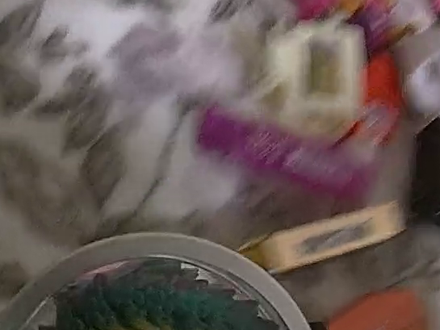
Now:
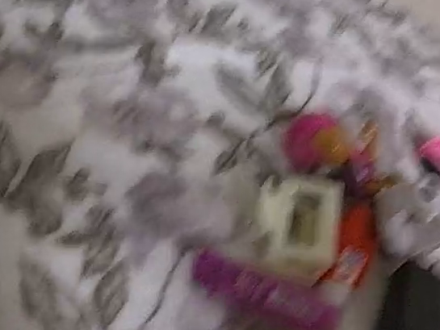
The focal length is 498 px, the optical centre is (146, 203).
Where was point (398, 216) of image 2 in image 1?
[420, 70]
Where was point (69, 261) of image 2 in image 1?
[50, 133]
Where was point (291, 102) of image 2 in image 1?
out of view
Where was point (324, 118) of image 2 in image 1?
out of view
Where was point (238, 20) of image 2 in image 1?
out of view
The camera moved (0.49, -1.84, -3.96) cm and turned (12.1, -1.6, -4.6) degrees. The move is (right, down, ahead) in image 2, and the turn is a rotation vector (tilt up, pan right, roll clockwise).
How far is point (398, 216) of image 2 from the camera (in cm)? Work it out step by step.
Same point in image 1: (420, 70)
Lens distortion: too large to triangulate
Estimated depth ≈ 25.2 cm
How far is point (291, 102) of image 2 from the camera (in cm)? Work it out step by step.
Same point in image 1: out of view, so can't triangulate
Estimated depth ≈ 33.2 cm
